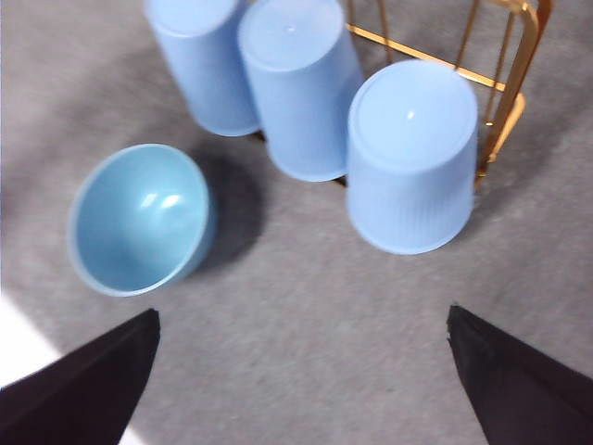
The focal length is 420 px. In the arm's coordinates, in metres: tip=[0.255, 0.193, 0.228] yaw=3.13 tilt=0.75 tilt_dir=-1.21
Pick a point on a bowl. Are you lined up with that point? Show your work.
Bowl: pixel (140, 218)
Going straight down, the gripper lands at: (390, 345)
Gap right in the picture ≈ -0.208 m
Gap up in the picture ≈ 0.107 m
Picture right, in the arm's axes = (cos(yaw), sin(yaw)) = (cos(3.13), sin(3.13)) = (-1.000, 0.012)
Picture up, in the arm's axes = (-sin(yaw), cos(yaw)) = (-0.012, -1.000)
Move = gap right · picture right + gap up · picture up = -0.208 · (-1.000, 0.012) + 0.107 · (-0.012, -1.000) = (0.207, -0.109) m
Target = tip + move = (0.255, 0.193) + (0.207, -0.109) = (0.462, 0.084) m
Distance to move = √(0.207² + (-0.109)²) = 0.234 m
Lined up (within 0.02 m)? 0.234 ≥ 0.02, so no
